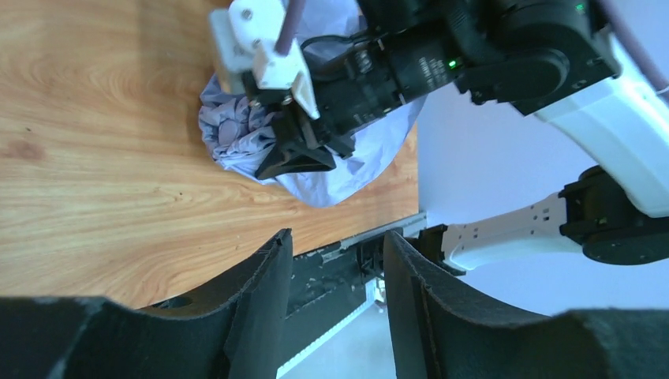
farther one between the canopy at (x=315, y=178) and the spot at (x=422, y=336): canopy at (x=315, y=178)
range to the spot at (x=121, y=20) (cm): 24.2
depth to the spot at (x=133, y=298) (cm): 25.1
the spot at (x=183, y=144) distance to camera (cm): 28.7
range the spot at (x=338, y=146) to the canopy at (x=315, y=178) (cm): 7.3
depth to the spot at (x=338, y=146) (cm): 27.3
